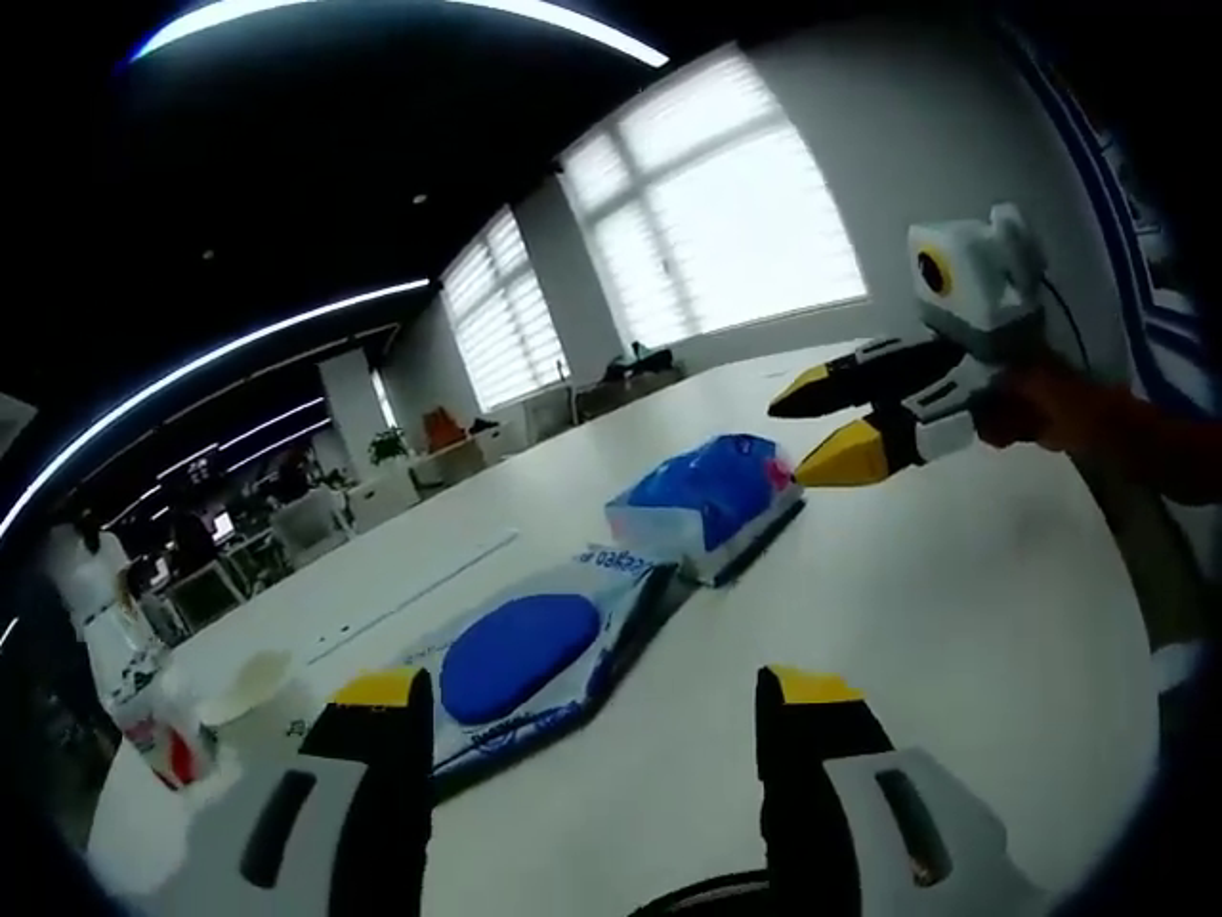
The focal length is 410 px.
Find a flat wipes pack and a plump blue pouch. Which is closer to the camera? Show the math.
Flat wipes pack: at (526, 656), depth ≈ 21.7 cm
Plump blue pouch: at (711, 493), depth ≈ 26.3 cm
Depths: 21.7 < 26.3
Answer: flat wipes pack
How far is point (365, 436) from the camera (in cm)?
502.0
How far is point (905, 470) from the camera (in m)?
0.287
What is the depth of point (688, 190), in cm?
215.7
